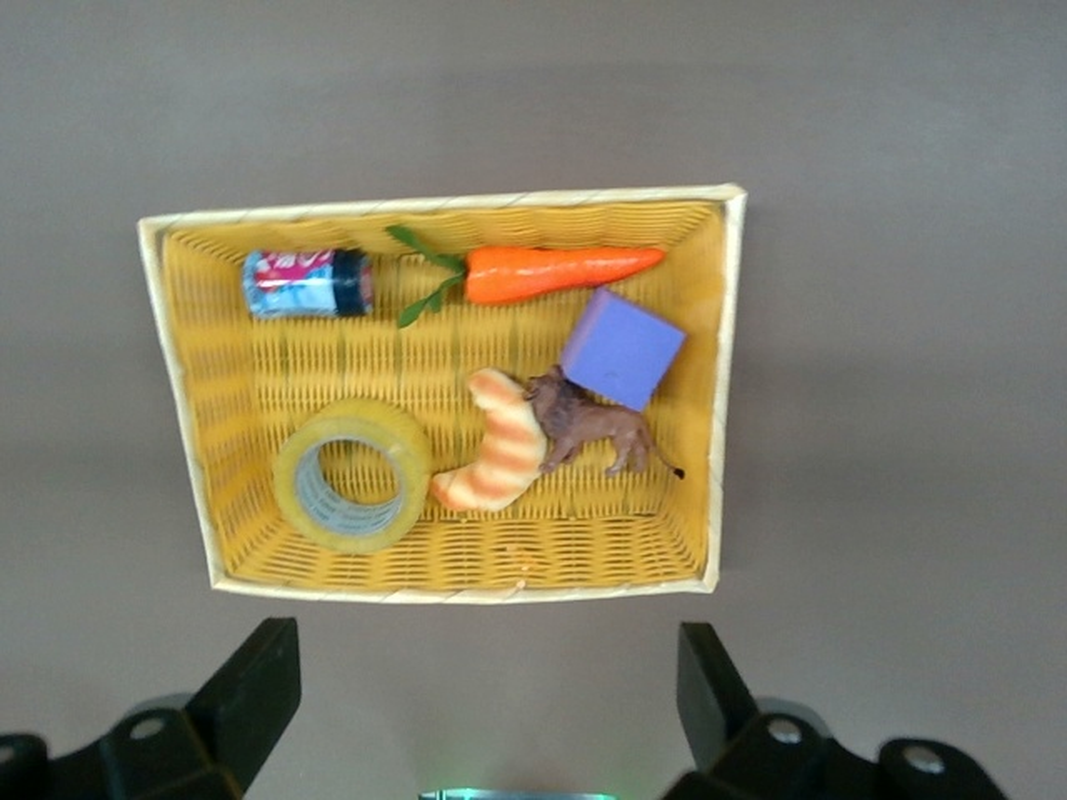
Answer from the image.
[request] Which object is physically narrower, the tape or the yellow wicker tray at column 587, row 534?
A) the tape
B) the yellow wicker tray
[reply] A
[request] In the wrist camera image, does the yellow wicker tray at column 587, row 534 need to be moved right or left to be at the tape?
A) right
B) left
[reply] B
